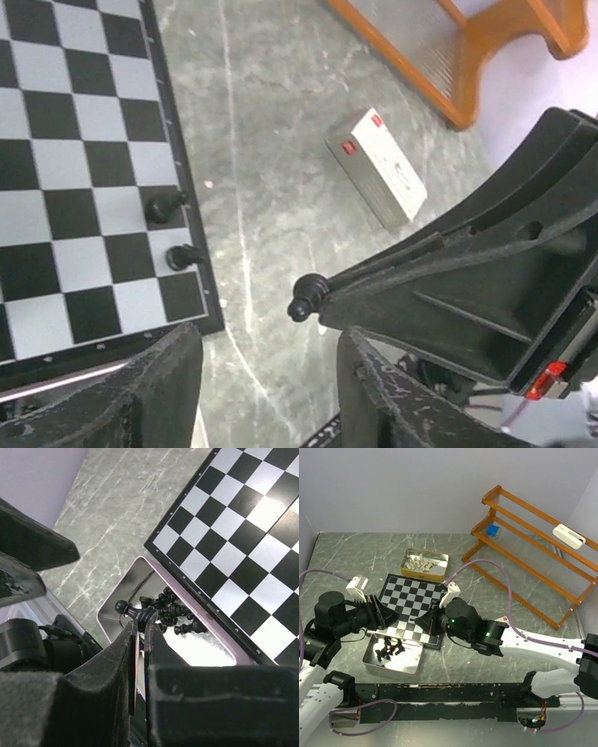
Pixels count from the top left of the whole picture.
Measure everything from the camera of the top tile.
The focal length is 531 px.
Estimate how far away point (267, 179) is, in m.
0.461
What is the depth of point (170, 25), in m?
0.423
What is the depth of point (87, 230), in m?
0.329
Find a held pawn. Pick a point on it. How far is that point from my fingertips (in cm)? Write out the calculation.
Where the fingertips would meet: pixel (267, 329), depth ≈ 14.9 cm
Held pawn: pixel (303, 299), depth ≈ 19.9 cm
Forward = object depth − fingertip depth = 19.9 − 14.9 = 5.0 cm
Right of the fingertips ≈ 1.1 cm
Down from the fingertips ≈ -0.6 cm
Straight-line distance = √(forward² + right² + down²) = √(5.0² + 1.1² + (-0.6)²) = 5.2 cm
